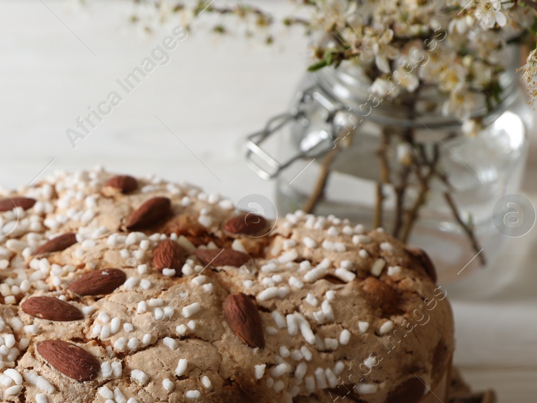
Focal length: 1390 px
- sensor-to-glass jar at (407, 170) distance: 57.0 centimetres
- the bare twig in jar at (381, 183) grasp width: 0.4 centimetres
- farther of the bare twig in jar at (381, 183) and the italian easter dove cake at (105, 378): the bare twig in jar
